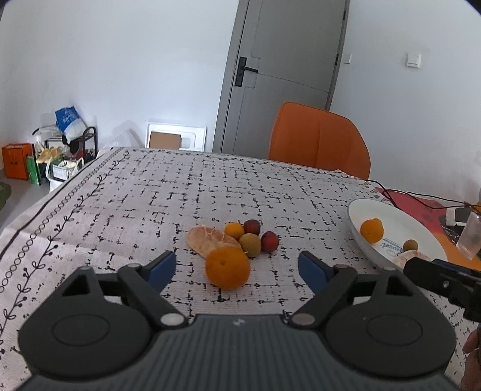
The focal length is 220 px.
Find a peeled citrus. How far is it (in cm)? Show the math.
Position in the image: (210, 241)
Edge pixels: (188, 244), (229, 236)
Apparent size = sqrt((229 - 188)**2 + (244 - 236)**2) = 42 px
Real size ~ 4.7 cm
Depth = focal length * real size / apparent size = 220 * 4.7 / 42 = 24.6 cm
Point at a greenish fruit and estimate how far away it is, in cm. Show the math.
Position in the image: (250, 245)
Edge pixels: (245, 233), (256, 255)
Apparent size = sqrt((256 - 245)**2 + (255 - 233)**2) = 25 px
Real size ~ 2.8 cm
Depth = focal length * real size / apparent size = 220 * 2.8 / 25 = 24.6 cm
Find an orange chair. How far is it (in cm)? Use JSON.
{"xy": [319, 141], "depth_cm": 82.0}
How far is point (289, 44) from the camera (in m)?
1.347
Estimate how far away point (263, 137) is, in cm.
170.1
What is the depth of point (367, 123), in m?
1.177
